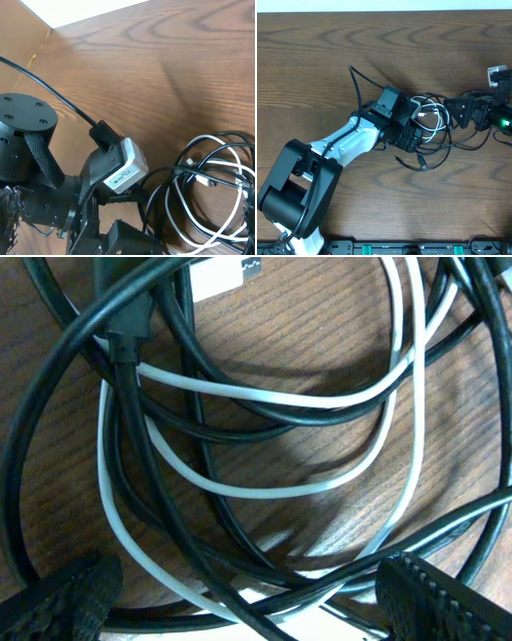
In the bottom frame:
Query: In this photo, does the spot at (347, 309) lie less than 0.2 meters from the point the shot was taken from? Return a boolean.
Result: True
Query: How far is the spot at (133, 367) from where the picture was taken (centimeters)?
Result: 8.0 centimeters.
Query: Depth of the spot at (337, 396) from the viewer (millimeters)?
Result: 103 millimeters.
